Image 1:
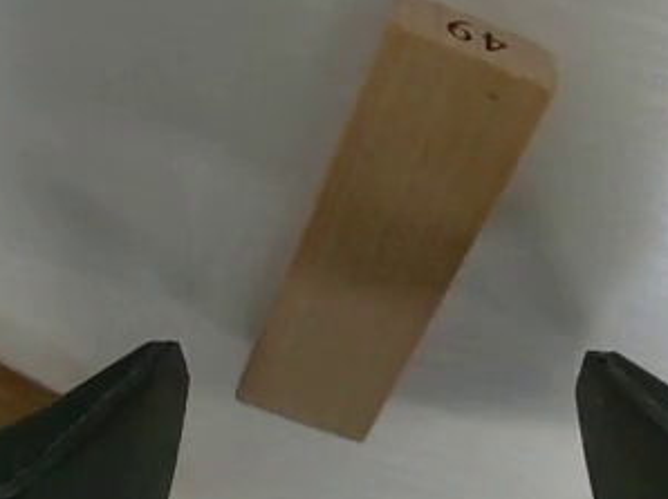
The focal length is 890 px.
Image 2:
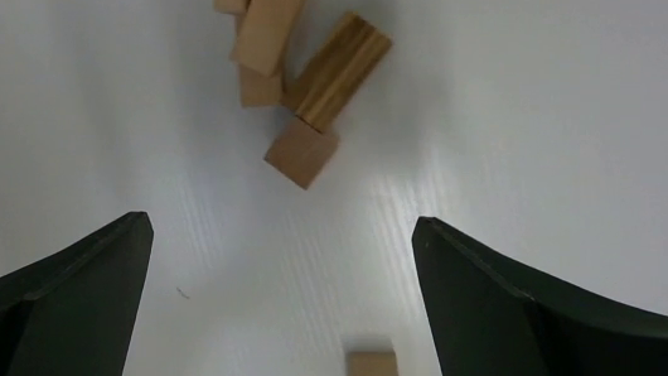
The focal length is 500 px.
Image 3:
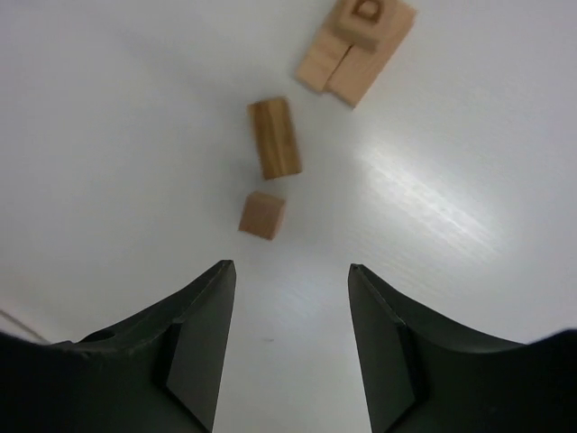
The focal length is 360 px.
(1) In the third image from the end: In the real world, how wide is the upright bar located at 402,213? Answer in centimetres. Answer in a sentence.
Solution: Measured across, the upright bar located at 402,213 comes to 2.5 centimeters.
